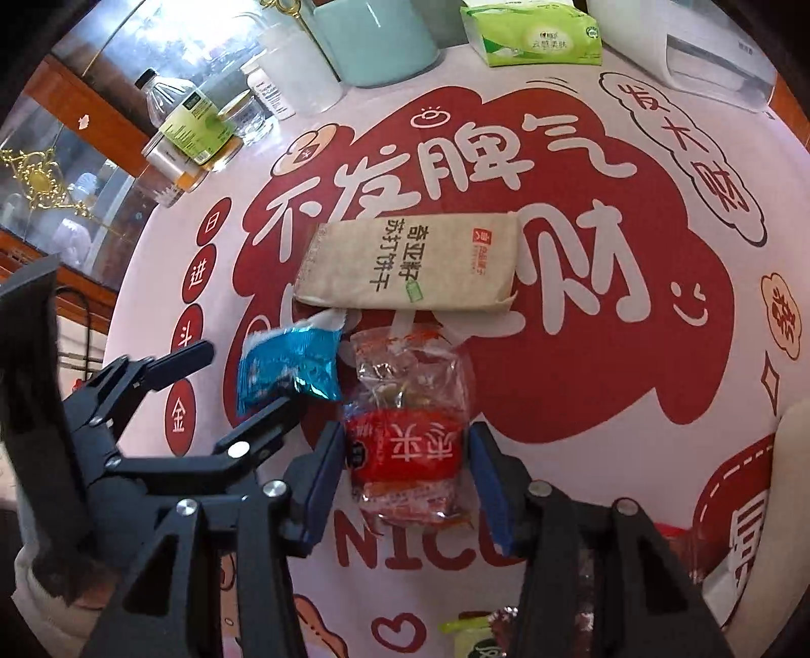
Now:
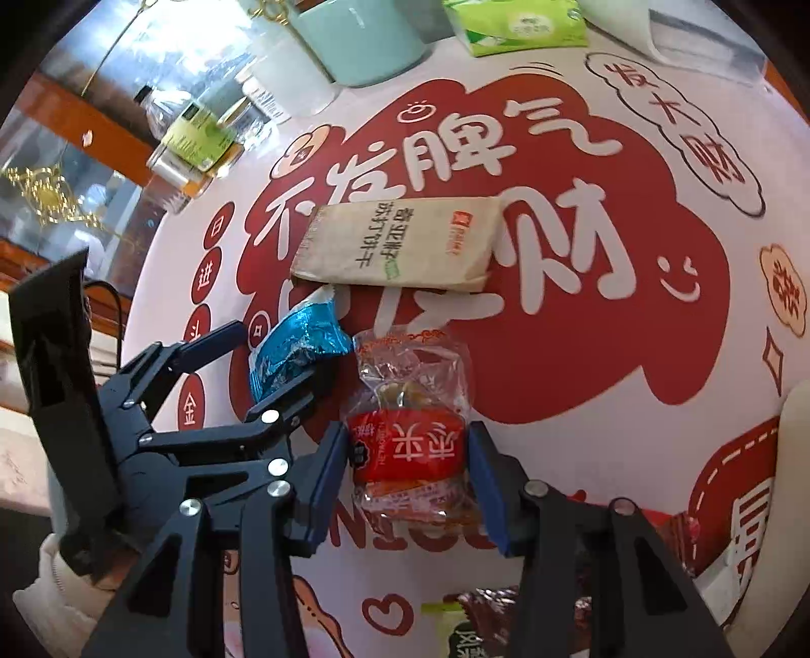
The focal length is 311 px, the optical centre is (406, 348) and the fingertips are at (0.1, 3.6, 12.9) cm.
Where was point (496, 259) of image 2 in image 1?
[518, 278]
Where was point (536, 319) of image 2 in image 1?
[557, 340]
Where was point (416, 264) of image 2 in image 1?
[439, 285]
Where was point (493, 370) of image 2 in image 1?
[514, 390]
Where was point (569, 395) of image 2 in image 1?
[585, 416]
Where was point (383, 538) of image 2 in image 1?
[396, 557]
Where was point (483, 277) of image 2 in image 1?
[510, 298]
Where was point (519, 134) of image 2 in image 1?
[537, 149]
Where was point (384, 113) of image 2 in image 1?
[396, 116]
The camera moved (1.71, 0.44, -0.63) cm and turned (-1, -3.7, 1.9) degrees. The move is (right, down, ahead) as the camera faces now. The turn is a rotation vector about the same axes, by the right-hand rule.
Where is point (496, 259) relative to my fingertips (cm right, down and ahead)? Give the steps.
Same point in image 1: (518, 278)
Lens distortion: small
Without the rotation = (518, 278) rotated by (1, 3.7, -1.9) degrees = (539, 266)
Disparity in x = 539 - 496 = 43 px
Pixels from centre = 539 - 406 = 133 px
Depth = (focal length × move right - pixels from centre × move ahead) / disparity = (311 × 1.71 - 133 × (-0.63)) / 43 = (531.81 - (-83.79)) / 43 = 615.6 / 43 = 14.3 cm
Right of the camera ≈ 4.4 cm
Down from the camera ≈ -4.3 cm
Offset = (right, down, depth) - fingertips = (4.4, -4.3, 14.3) - (0.1, 3.6, 12.9) = (4.3, -7.9, 1.4) cm
Would the fingertips close on that exact spot? no
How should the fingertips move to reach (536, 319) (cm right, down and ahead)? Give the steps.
Same point in image 1: (557, 340)
Lens distortion: too large to triangulate
Estimated depth ≈ 12.7 cm
Right of the camera ≈ 5.7 cm
Down from the camera ≈ -1.3 cm
Offset = (right, down, depth) - fingertips = (5.7, -1.3, 12.7) - (0.1, 3.6, 12.9) = (5.6, -4.9, -0.2) cm
Would the fingertips close on that exact spot? no
